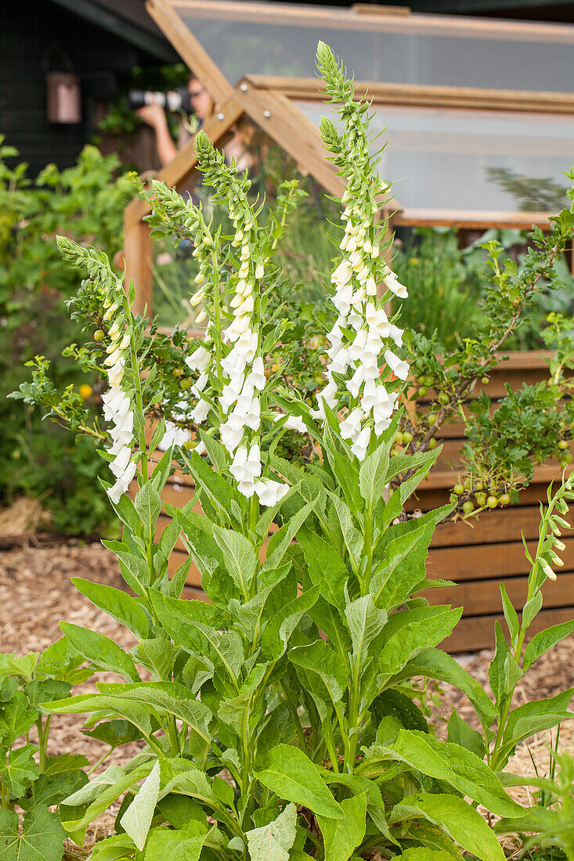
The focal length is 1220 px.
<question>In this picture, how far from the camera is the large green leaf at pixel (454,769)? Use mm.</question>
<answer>2015</answer>
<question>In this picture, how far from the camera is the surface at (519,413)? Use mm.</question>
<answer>2341</answer>
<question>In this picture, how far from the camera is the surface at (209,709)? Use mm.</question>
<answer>2044</answer>
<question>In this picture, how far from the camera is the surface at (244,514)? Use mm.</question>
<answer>2055</answer>
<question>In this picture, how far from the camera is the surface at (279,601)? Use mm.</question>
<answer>2054</answer>
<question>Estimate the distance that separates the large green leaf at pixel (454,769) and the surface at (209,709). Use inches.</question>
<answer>17</answer>
